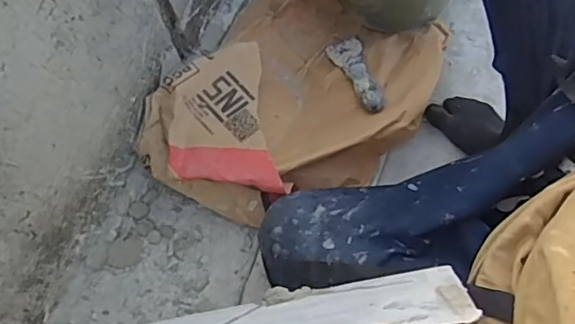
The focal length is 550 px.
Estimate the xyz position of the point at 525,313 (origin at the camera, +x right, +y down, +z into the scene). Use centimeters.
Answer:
(18.4, 11.7, 41.7)

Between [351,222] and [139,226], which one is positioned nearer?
[351,222]

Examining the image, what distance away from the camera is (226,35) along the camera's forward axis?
3.017 ft

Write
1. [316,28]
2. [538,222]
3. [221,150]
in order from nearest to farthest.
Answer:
1. [538,222]
2. [221,150]
3. [316,28]

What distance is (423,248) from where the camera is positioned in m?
0.553

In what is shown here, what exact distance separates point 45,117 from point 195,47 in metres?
0.329

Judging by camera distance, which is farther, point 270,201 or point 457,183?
point 270,201

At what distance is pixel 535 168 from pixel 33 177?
0.531 metres

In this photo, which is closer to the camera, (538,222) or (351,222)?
(538,222)

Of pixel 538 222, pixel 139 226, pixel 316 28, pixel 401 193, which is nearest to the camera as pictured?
pixel 538 222

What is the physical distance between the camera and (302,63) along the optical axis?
905 millimetres

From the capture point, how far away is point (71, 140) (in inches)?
26.66

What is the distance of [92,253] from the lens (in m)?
0.798

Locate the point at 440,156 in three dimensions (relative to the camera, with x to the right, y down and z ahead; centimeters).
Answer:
(23.8, -0.8, 84.0)

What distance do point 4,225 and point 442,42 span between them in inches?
25.47

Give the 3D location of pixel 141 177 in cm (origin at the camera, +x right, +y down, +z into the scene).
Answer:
(-21.7, 2.3, 84.7)

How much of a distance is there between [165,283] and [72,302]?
0.400 ft

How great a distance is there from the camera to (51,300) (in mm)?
759

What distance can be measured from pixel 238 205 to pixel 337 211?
7.66 inches

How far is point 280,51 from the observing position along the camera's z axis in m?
0.899

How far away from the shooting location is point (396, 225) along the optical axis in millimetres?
560

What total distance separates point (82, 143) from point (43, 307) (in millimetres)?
223

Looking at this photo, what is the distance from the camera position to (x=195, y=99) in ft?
2.594
